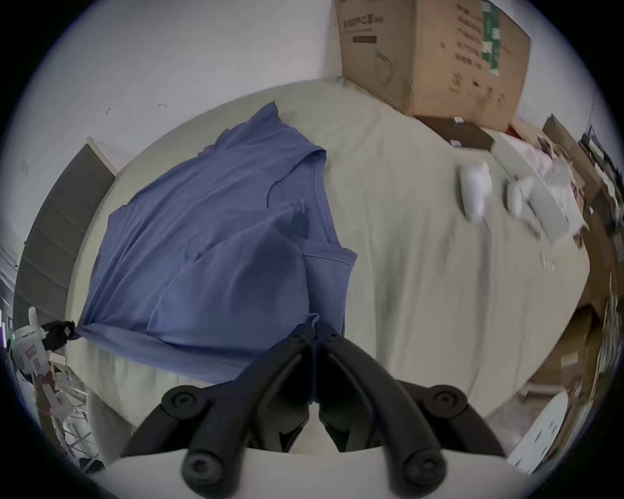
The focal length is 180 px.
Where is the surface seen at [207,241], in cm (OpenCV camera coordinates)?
(-13.4, -1.1, 21.4)

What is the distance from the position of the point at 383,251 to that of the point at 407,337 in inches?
3.70

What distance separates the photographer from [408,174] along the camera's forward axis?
245 millimetres

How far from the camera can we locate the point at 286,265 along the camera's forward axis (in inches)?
7.01

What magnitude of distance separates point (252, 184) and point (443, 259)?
0.912 feet

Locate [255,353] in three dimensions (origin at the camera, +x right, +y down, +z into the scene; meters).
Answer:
(-0.053, 0.097, 0.150)

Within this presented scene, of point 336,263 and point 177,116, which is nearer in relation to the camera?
point 336,263

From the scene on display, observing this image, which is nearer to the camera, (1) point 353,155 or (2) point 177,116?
(1) point 353,155

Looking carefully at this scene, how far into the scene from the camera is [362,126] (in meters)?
0.32

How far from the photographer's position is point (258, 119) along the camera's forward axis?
329 millimetres

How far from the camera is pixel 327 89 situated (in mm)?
504

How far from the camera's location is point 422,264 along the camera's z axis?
0.593ft

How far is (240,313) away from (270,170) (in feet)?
0.70

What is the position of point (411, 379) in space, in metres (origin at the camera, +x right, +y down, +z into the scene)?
(0.094, 0.122, 0.129)

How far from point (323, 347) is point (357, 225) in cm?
16.1

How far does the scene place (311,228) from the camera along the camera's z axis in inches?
8.22

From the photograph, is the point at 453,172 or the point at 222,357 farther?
the point at 453,172

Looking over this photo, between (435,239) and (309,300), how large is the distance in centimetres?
16.6

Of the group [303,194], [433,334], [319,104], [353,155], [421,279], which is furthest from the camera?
[319,104]

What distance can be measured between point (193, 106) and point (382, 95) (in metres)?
0.86

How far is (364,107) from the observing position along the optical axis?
383 mm

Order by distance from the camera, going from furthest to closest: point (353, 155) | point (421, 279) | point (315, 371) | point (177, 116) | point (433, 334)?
point (177, 116) → point (353, 155) → point (421, 279) → point (433, 334) → point (315, 371)

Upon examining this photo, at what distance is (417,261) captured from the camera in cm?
18.3
